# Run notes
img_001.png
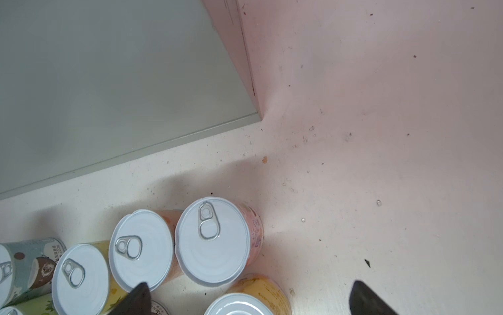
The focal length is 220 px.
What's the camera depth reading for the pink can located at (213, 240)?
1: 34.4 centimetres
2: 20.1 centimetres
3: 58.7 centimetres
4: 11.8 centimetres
2
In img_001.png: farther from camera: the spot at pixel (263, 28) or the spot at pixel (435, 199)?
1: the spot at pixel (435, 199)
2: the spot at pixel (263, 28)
2
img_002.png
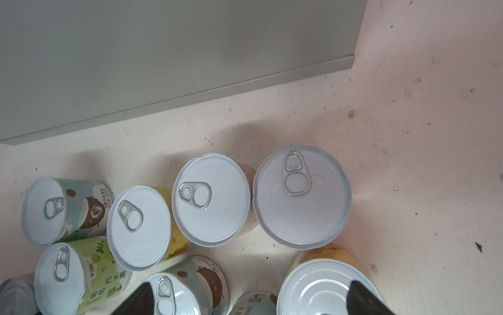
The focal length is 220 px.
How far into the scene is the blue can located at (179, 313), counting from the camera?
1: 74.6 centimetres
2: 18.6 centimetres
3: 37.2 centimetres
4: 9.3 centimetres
2
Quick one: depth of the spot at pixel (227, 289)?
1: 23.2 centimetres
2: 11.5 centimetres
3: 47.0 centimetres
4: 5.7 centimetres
1
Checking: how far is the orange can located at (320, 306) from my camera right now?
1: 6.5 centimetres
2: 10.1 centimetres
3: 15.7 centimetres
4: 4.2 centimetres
3
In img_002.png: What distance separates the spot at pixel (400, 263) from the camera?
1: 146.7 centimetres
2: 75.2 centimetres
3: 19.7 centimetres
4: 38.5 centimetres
3
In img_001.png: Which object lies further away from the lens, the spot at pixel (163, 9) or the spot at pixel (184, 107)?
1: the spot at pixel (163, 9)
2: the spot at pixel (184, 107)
2
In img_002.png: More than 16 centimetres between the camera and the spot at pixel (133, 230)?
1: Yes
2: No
1
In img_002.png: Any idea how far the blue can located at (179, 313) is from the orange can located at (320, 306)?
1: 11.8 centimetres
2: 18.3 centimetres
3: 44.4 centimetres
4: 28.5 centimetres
1
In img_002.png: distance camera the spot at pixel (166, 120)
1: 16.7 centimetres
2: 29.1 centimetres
2
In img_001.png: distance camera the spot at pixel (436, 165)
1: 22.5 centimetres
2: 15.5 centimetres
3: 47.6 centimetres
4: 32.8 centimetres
1
